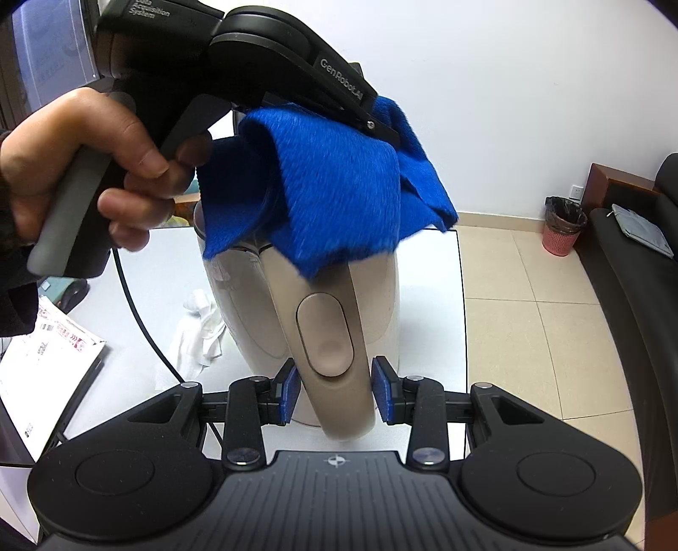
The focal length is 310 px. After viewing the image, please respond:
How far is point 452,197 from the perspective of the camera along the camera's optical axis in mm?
1652

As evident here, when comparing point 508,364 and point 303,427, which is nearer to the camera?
point 303,427

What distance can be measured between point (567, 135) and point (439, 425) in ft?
6.035

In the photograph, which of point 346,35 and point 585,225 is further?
point 585,225

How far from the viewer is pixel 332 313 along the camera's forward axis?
0.120 m

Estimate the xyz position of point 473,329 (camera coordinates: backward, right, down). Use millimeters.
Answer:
(-1234, 580, 161)

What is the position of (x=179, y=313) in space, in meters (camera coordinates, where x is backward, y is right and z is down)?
(-0.450, -0.245, 0.035)

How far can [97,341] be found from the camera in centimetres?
38.9

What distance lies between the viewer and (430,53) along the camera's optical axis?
1.100 meters

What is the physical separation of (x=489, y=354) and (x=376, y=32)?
1505 mm

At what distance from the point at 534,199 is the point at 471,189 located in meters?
0.406

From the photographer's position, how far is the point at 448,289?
1.356 ft

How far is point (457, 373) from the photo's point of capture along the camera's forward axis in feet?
1.065

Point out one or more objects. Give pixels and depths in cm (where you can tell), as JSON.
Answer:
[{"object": "white table", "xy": [140, 276], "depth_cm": 53.6}, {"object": "beige kettle", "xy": [254, 314]}, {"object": "crumpled white tissue", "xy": [199, 326], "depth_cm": 38.5}, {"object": "black cable", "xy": [137, 315]}, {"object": "cloth", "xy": [335, 191]}]

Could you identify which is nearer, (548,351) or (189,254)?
(189,254)

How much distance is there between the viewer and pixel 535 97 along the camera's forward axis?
1.100 m

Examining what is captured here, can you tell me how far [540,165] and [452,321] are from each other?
1558 millimetres

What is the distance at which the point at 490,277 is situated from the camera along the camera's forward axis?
1423mm
